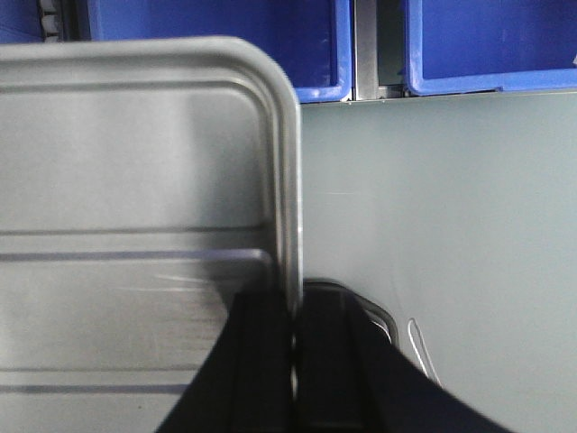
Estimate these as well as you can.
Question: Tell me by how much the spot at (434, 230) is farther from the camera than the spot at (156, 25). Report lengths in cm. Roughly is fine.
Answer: 14

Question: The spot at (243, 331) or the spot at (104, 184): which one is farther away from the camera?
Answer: spot at (104, 184)

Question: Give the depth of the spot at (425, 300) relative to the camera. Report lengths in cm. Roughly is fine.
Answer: 91

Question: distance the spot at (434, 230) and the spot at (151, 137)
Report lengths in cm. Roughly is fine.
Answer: 85

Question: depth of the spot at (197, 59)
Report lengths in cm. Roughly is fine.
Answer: 11

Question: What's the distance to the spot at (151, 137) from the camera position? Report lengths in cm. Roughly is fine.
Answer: 12

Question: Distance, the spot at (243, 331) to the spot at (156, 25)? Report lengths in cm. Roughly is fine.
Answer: 77

